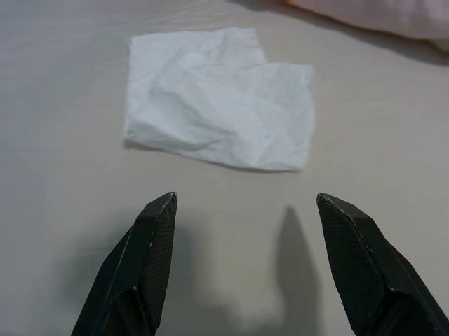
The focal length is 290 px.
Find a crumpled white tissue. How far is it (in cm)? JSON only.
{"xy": [219, 98], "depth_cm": 16.6}
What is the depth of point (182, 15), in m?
0.24
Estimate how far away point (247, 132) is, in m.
0.15
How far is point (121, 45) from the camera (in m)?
0.23
